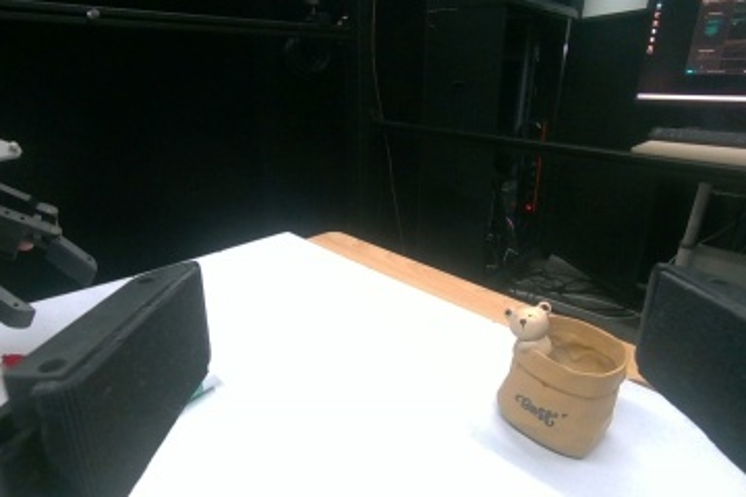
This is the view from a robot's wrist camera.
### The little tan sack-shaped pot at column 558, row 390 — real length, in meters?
0.098 m

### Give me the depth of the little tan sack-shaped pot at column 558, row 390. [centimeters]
30.6 cm

